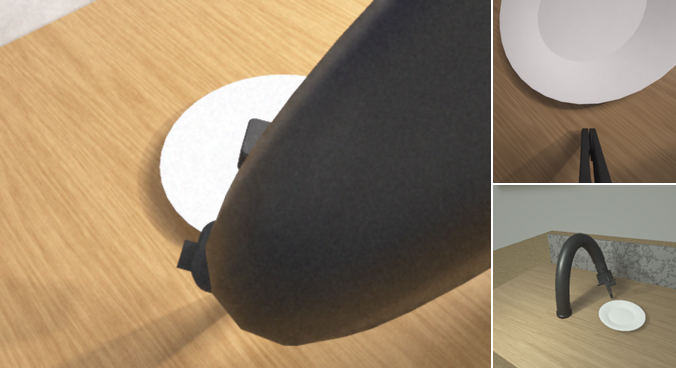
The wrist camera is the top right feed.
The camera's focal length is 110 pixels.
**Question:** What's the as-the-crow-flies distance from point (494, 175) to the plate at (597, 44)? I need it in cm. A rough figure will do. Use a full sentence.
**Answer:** The distance from point (494, 175) to the plate at (597, 44) is 24 cm.

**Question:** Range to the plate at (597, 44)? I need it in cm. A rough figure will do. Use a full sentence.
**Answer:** From the lens, the plate at (597, 44) is about 13 cm away.

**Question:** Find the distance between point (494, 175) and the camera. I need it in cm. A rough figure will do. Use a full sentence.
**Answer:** The distance between the lens and point (494, 175) is 16 cm.

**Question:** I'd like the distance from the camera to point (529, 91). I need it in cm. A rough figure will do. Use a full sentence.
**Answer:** Looking through the camera, point (529, 91) is about 16 cm away.

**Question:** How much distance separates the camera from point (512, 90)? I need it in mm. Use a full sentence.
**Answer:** Looking through the camera, point (512, 90) is about 163 mm away.

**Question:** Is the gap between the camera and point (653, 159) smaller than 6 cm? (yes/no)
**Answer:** No

